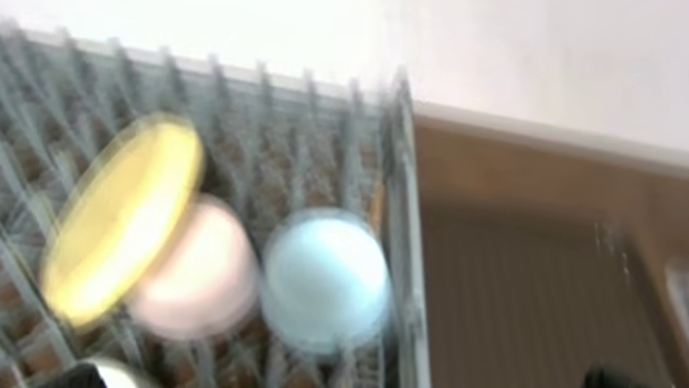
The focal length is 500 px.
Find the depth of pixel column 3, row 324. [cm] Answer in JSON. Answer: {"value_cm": 41.2}
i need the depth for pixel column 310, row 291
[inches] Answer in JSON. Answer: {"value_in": 15.2}
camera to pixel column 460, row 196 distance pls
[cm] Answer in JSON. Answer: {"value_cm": 62.7}
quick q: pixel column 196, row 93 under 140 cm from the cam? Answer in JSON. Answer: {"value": true}
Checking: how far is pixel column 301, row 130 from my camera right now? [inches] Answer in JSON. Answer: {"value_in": 24.4}
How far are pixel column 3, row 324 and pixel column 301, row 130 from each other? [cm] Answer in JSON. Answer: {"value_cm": 36.7}
